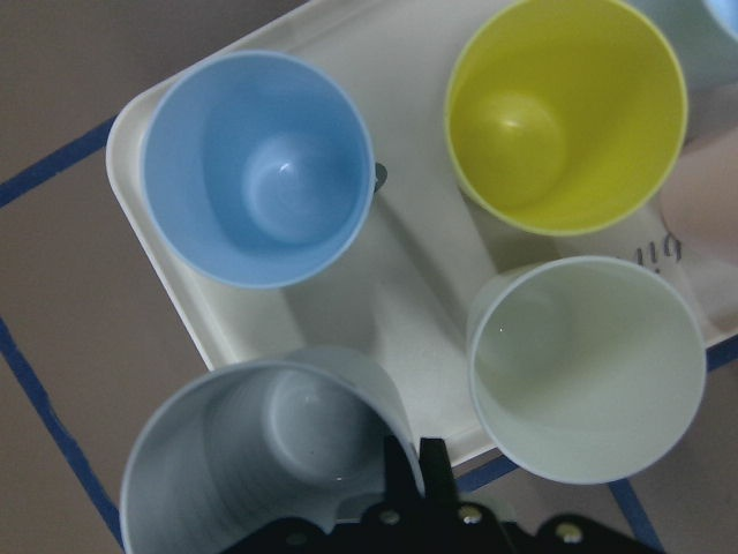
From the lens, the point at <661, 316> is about 18.1 cm away.
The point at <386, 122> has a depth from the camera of 24.7 cm.
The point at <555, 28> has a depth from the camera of 17.7 cm.
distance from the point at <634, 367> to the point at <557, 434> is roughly 3.8 cm
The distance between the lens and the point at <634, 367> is 19.9 cm.
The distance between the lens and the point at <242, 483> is 19.0 cm.
